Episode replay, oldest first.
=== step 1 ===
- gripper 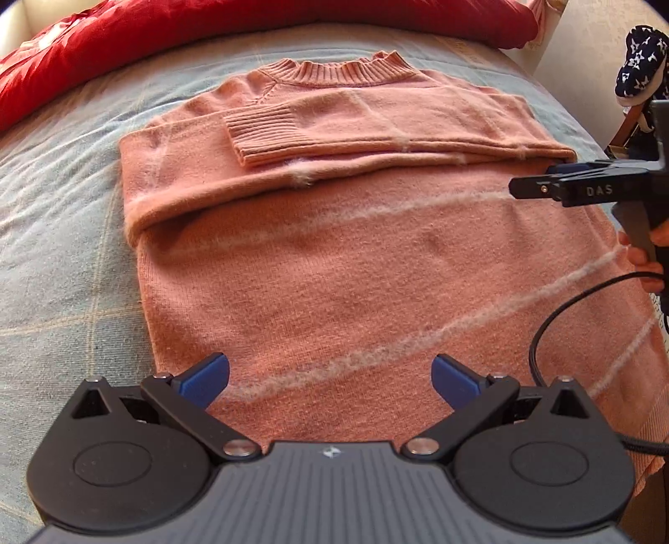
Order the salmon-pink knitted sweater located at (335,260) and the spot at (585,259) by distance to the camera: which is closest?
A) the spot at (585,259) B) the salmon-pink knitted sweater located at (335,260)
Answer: B
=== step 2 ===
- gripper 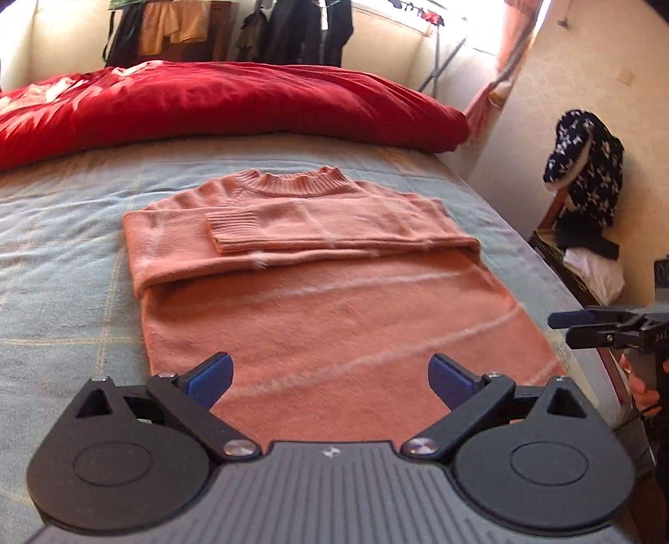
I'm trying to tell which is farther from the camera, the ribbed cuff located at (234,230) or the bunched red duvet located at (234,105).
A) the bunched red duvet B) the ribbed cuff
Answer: A
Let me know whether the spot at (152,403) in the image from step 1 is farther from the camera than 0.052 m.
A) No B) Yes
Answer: B
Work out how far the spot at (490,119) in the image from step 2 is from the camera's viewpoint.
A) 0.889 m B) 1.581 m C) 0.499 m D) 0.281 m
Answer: B
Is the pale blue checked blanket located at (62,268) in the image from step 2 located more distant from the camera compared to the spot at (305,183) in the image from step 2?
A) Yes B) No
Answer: B
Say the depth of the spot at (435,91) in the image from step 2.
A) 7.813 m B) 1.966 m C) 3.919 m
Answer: B
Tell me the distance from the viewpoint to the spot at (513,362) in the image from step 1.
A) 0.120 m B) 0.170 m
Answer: B
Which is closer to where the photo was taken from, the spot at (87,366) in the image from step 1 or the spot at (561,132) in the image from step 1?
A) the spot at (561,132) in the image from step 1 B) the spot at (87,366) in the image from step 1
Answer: B
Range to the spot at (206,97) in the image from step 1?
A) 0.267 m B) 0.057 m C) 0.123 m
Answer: A
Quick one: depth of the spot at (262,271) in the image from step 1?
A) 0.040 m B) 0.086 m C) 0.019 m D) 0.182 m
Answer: D
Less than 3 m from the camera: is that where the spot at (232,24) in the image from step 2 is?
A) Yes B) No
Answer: A
